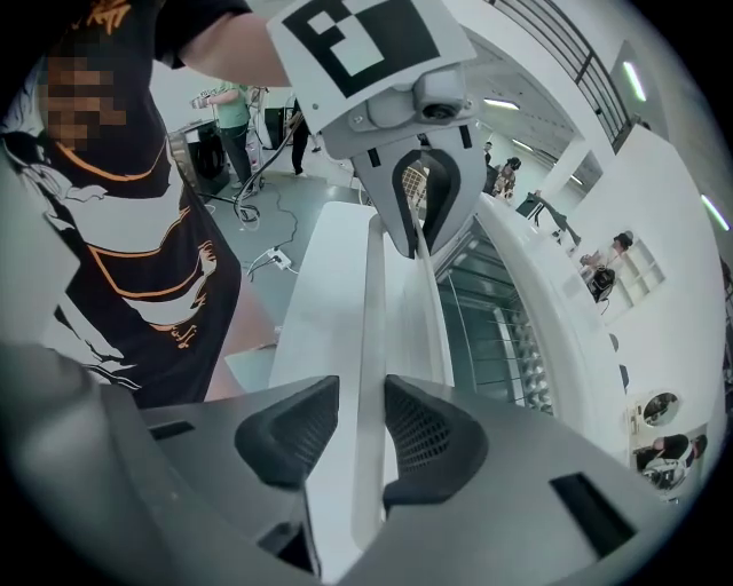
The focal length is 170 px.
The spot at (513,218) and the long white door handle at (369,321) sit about 21.1 centimeters from each other.
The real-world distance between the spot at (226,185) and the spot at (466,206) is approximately 268.6 centimeters.
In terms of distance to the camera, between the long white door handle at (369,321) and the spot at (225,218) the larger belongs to the spot at (225,218).
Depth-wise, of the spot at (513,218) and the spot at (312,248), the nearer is the spot at (513,218).
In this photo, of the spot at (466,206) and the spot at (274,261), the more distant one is the spot at (274,261).
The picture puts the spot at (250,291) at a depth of 39.7 centimeters.
